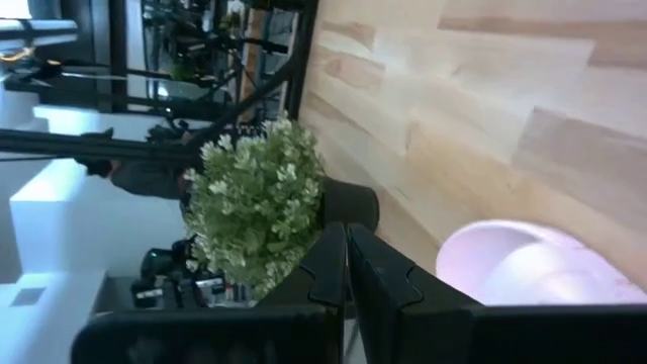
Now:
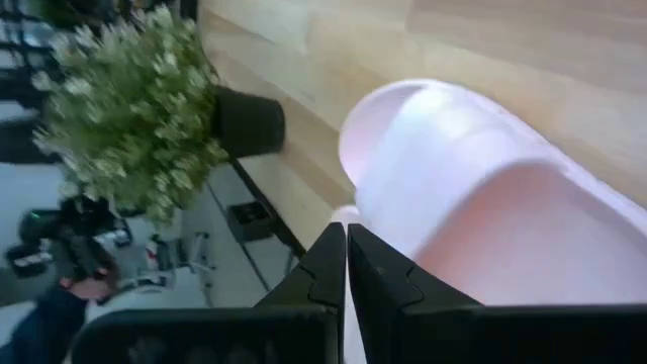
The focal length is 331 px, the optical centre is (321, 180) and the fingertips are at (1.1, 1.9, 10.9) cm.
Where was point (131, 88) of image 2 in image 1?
[256, 187]
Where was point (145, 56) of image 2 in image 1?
[269, 161]
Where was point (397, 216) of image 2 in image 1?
out of view
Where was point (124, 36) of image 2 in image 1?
[254, 144]
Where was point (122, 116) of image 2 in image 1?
[246, 211]
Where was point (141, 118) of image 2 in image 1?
[260, 215]
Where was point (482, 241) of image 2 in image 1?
out of view
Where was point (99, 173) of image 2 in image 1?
[223, 256]
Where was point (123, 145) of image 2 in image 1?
[245, 237]
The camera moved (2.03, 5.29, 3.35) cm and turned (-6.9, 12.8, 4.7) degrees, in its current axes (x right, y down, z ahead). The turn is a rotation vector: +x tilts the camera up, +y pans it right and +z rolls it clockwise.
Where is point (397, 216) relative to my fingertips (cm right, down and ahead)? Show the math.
In image 1: out of view, so can't triangulate
Depth ≈ 15.4 cm
Right of the camera = (x - centre x) × depth / focal length = (397 - 321) × 15.4 / 331 = 3.5 cm
Down from the camera = (y - centre y) × depth / focal length = (216 - 180) × 15.4 / 331 = 1.7 cm
Offset = (right, down, depth) - fingertips = (3.5, 1.7, 15.4) - (1.1, 1.9, 10.9) = (2.4, -0.2, 4.5) cm
Between the fingers? no
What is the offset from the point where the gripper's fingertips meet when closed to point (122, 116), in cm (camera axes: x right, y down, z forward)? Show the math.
In image 1: (246, 211)
Lens distortion: small
With the camera's turn undone = (246, 211) rotated by (6.9, -12.8, -4.7) degrees = (165, 181)
Parallax in y = 181 - 116 = 65 px
Pixels from centre = 181 - 180 = 1 px
Depth = (focal length × move down - pixels from centre × move ahead) / parallax = (331 × 5.29 - 1 × 3.35) / 65 = (1750.99 - 3.35) / 65 = 1747.64 / 65 = 26.9 cm
Right of the camera = (x - centre x) × depth / focal length = (122 - 321) × 26.9 / 331 = -16.2 cm
Down from the camera = (y - centre y) × depth / focal length = (116 - 180) × 26.9 / 331 = -5.2 cm
Offset = (right, down, depth) - fingertips = (-16.2, -5.2, 26.9) - (1.1, 1.9, 10.9) = (-17.3, -7.1, 16.0) cm
Between the fingers? no
